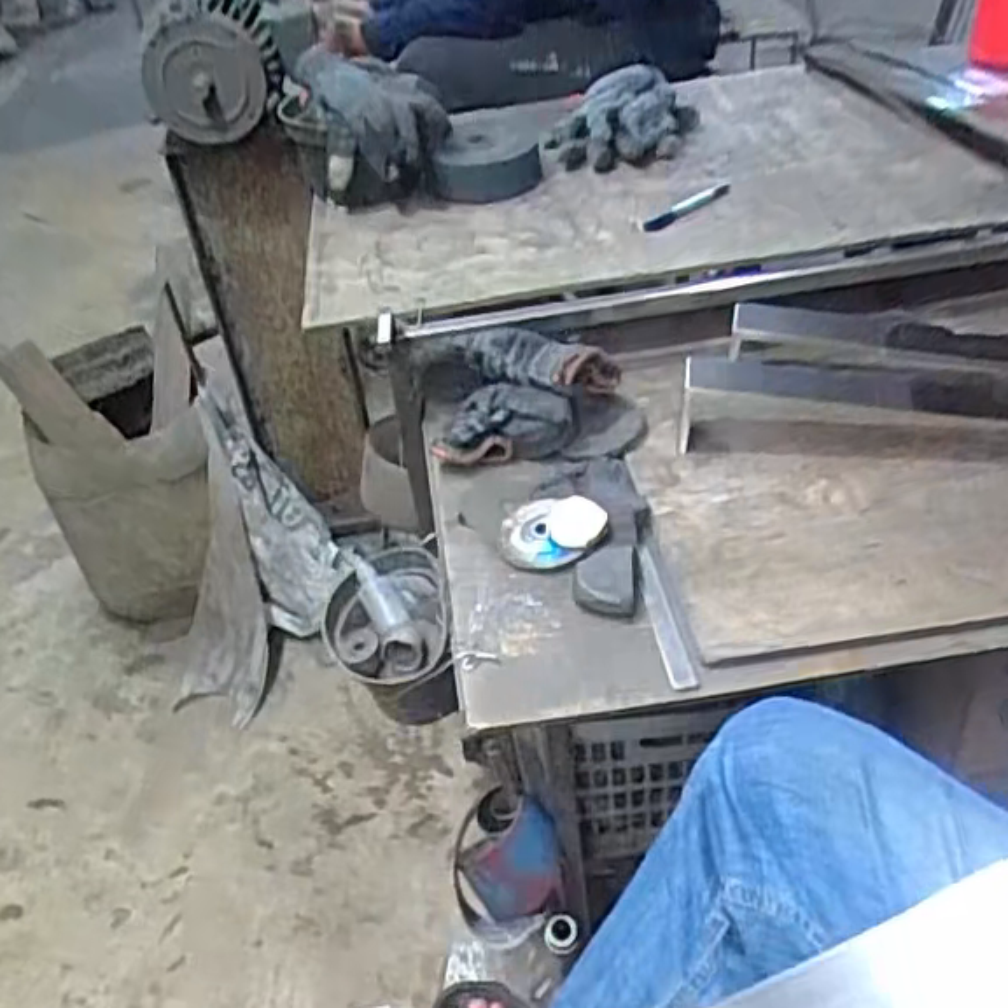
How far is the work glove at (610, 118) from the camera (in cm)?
123.6
